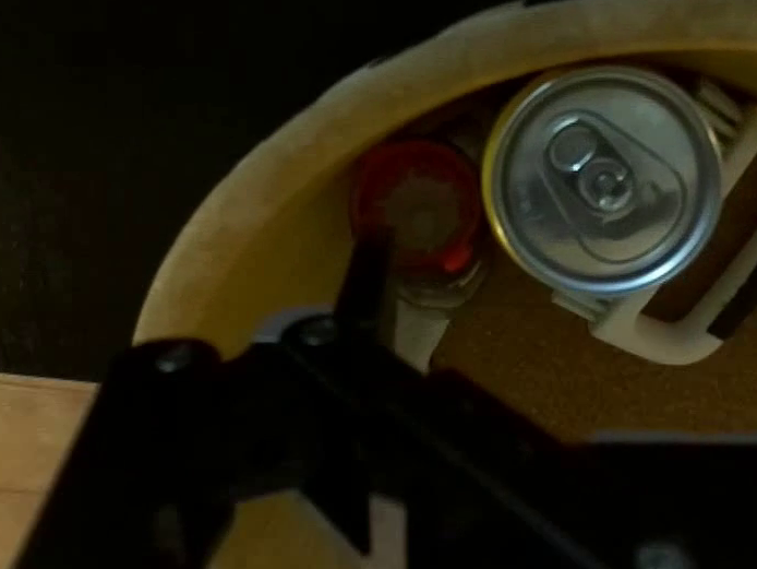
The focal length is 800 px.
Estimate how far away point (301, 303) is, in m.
0.281
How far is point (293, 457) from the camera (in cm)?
11.5
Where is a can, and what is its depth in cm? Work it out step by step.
Location: (599, 167)
Edges: (481, 181), (722, 181)
Apparent span = 722 - 481 = 241 px
Physical span ~ 5.6 cm
Depth = focal length * physical span / apparent span = 800 * 5.6 / 241 = 18.6 cm
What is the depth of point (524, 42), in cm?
17.4
